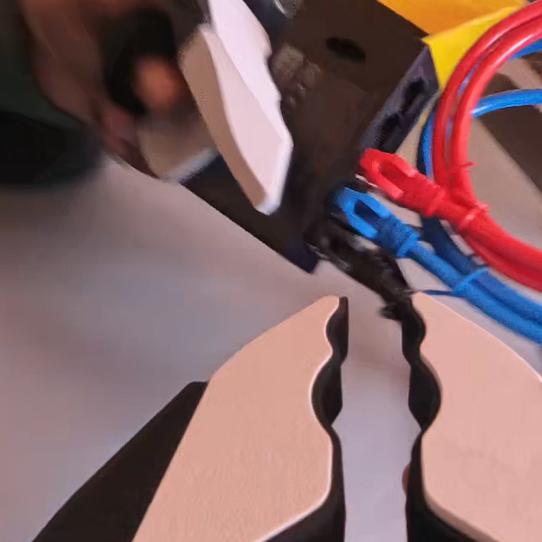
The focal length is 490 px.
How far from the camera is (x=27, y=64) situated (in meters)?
0.248

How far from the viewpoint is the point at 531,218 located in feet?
1.356

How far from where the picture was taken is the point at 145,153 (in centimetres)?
19.7

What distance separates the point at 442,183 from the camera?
15.6cm

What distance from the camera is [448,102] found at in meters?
0.164

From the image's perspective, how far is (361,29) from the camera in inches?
6.67

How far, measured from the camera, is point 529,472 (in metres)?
0.065

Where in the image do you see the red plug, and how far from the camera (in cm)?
(393, 172), 15.7 cm

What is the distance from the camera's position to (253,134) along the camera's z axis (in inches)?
6.09
